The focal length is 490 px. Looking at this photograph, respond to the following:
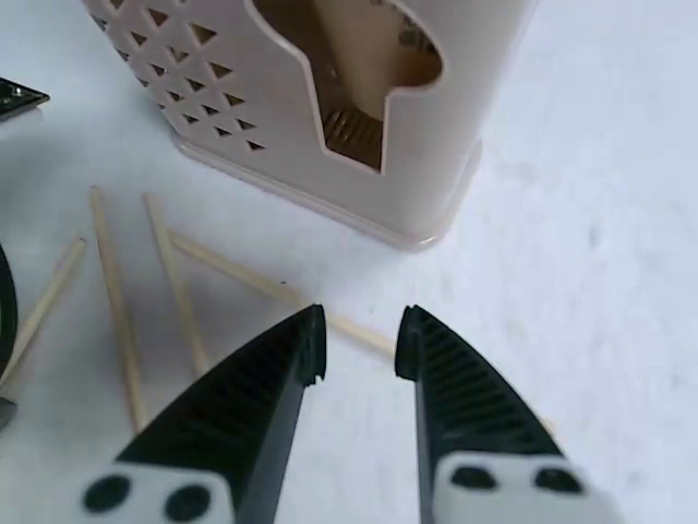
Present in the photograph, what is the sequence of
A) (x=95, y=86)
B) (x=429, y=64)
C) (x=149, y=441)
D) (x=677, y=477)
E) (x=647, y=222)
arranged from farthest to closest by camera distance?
(x=95, y=86) → (x=647, y=222) → (x=677, y=477) → (x=429, y=64) → (x=149, y=441)

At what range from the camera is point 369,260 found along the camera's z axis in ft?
0.718

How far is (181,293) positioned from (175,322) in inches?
0.52

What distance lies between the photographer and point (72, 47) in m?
0.266

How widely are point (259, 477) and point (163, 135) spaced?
0.679ft

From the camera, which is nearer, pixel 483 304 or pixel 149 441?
pixel 149 441

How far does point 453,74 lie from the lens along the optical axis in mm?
113

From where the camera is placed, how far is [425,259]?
218 millimetres

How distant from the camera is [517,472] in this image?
78mm

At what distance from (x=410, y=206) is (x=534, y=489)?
125 millimetres

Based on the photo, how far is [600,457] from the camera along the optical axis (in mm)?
190

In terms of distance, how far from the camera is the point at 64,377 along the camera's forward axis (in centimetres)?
21.0

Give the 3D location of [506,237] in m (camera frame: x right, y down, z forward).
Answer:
(0.065, -0.011, 0.219)

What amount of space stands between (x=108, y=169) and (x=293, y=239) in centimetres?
10.0

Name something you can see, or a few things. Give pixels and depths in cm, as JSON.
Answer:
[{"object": "basket", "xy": [327, 98], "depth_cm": 15.0}, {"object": "chopstick", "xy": [251, 281], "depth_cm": 21.8}]

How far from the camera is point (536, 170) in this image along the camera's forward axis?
8.97 inches

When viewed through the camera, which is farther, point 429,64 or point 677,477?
point 677,477

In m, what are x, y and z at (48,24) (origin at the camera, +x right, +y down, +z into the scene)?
(-0.174, -0.133, 0.273)
